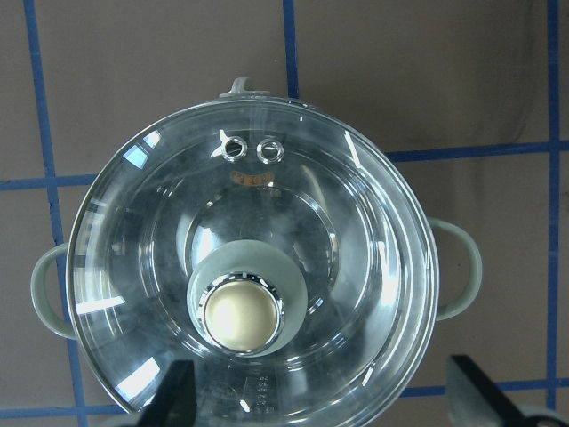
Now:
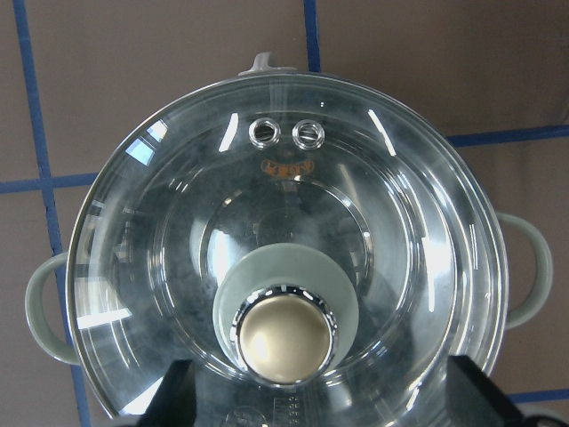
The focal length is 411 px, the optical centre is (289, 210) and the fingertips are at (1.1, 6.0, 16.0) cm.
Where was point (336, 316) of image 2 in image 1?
[285, 301]
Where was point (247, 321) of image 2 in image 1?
[211, 300]
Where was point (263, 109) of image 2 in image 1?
[235, 128]
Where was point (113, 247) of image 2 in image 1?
[107, 240]
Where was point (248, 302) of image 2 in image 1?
[213, 284]
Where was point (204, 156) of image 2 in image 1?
[185, 166]
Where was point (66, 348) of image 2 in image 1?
[64, 324]
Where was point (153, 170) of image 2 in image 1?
[142, 176]
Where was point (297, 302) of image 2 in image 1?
[254, 287]
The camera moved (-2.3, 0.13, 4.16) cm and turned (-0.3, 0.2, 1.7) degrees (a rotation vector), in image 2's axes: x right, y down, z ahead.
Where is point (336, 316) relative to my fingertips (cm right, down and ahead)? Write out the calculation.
In image 1: (285, 301)
Lens distortion: small
Corrected for the turn = (285, 301) rotated by (0.3, -0.2, -1.7) degrees = (286, 299)
Disparity in x = 286 - 336 = -50 px
Pixels from centre = 286 - 289 = -3 px
Depth = (focal length · move right - pixels from centre · move ahead) / disparity = (411 · (-2.3) - (-3) · 4.16) / (-50) = (-945.3 - (-12.48)) / (-50) = -932.82 / (-50) = 18.7 cm
Right of the camera = (x - centre x) · depth / focal length = (336 - 289) · 18.7 / 411 = 2.1 cm
Down from the camera = (y - centre y) · depth / focal length = (316 - 210) · 18.7 / 411 = 4.8 cm
Offset = (right, down, depth) - fingertips = (2.1, 4.8, 18.7) - (1.1, 6.0, 16.0) = (1.0, -1.2, 2.7) cm
Would closing now pinch that exact spot? no
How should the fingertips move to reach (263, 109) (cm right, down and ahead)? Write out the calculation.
In image 1: (235, 128)
Lens distortion: small
Corrected for the turn = (235, 128) rotated by (0.3, -0.2, -1.7) degrees = (231, 127)
Disparity in x = 231 - 263 = -32 px
Pixels from centre = 231 - 289 = -58 px
Depth = (focal length · move right - pixels from centre · move ahead) / disparity = (411 · (-2.3) - (-58) · 4.16) / (-32) = (-945.3 - (-241.28)) / (-32) = -704.02 / (-32) = 22.0 cm
Right of the camera = (x - centre x) · depth / focal length = (263 - 289) · 22.0 / 411 = -1.4 cm
Down from the camera = (y - centre y) · depth / focal length = (109 - 210) · 22.0 / 411 = -5.4 cm
Offset = (right, down, depth) - fingertips = (-1.4, -5.4, 22.0) - (1.1, 6.0, 16.0) = (-2.5, -11.4, 6.0) cm
Would closing now pinch that exact spot? no
